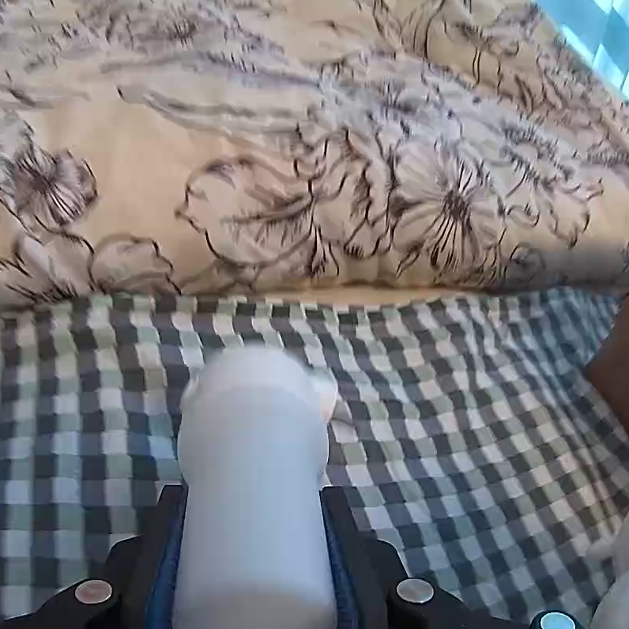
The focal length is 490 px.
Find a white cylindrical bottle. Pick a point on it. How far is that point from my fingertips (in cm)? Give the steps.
Where the fingertips would meet: pixel (248, 505), depth ≈ 13.1 cm
White cylindrical bottle: pixel (254, 600), depth ≈ 7.7 cm
Forward = object depth − fingertip depth = 7.7 − 13.1 = -5.4 cm
Right of the fingertips ≈ 0.1 cm
Down from the fingertips ≈ 0.3 cm
Distance = √(forward² + right² + down²) = √((-5.4)² + 0.1² + 0.3²) = 5.4 cm
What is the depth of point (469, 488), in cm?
19.3
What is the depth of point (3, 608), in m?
0.131
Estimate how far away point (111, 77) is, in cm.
22.3
